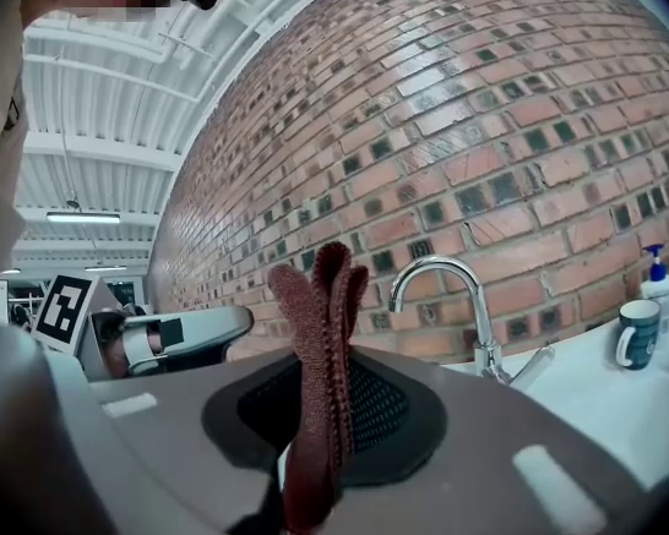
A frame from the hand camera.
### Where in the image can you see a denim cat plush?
This photo doesn't show any denim cat plush.

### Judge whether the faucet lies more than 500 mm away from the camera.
Nope.

